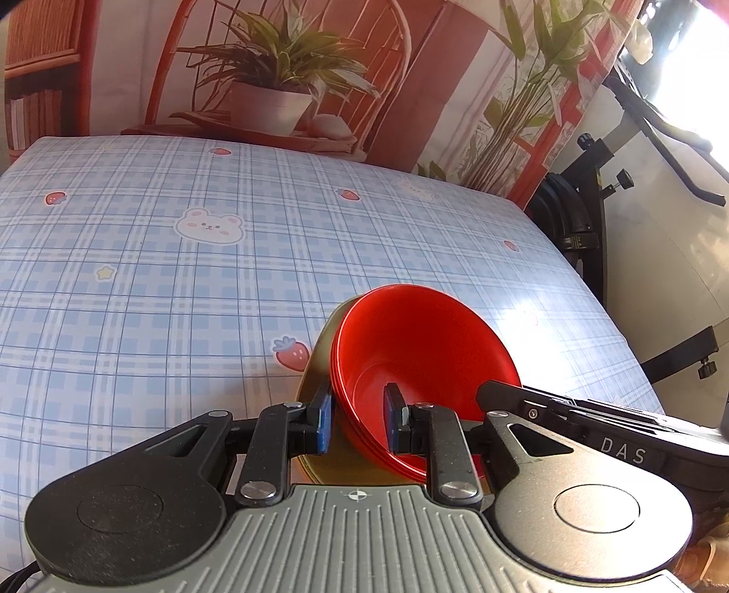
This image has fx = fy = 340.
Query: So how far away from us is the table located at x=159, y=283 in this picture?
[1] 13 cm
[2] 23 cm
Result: 2
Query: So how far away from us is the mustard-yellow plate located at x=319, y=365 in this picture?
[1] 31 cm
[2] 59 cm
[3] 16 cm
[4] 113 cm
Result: 3
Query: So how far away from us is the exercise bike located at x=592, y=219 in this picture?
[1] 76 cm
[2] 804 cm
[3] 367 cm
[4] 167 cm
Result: 1
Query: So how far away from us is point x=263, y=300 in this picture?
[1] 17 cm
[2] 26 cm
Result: 2
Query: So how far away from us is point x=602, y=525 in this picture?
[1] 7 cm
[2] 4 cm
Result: 2
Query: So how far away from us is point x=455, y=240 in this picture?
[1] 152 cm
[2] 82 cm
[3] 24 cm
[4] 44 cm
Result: 4
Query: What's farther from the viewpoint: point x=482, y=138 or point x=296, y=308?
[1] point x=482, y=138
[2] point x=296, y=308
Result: 1
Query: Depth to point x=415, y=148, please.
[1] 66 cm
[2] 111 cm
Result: 1
